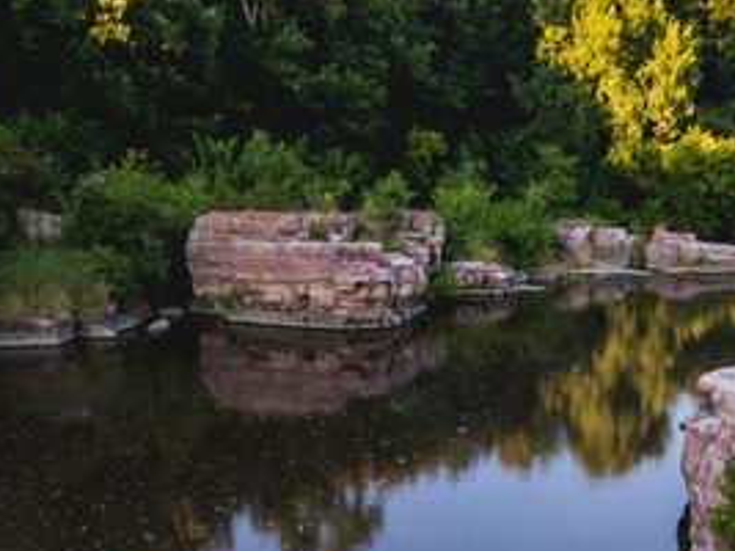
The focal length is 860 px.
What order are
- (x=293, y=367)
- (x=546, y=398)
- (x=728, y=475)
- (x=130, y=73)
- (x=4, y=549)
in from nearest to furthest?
(x=728, y=475) → (x=4, y=549) → (x=546, y=398) → (x=293, y=367) → (x=130, y=73)

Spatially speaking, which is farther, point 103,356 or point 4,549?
point 103,356

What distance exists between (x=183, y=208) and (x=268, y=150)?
24.9ft

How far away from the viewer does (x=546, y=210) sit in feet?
180

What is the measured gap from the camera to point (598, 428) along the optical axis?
21.3m

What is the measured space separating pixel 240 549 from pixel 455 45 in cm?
5885

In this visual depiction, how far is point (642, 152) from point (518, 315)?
90.6 feet

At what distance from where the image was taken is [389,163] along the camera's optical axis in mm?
58594

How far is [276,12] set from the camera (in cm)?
5662

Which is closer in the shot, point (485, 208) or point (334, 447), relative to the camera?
point (334, 447)

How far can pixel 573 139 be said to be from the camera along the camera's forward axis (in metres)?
62.6

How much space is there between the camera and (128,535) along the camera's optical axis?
15.5 meters

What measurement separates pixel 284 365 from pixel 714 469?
17.8 m

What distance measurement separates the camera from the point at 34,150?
123 ft

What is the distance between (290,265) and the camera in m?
34.8

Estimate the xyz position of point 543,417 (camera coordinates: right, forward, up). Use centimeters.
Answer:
(480, 2222, -381)

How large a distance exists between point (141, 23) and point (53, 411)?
2694 centimetres

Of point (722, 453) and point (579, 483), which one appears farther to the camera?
point (579, 483)

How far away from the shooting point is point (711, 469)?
503 inches

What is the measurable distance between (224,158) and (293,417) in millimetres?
25447

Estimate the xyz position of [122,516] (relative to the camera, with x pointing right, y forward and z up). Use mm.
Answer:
(-4358, 16329, -4514)

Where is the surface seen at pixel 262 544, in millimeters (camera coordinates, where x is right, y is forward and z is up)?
(-1747, 15128, -4771)

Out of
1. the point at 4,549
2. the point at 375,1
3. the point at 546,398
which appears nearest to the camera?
the point at 4,549
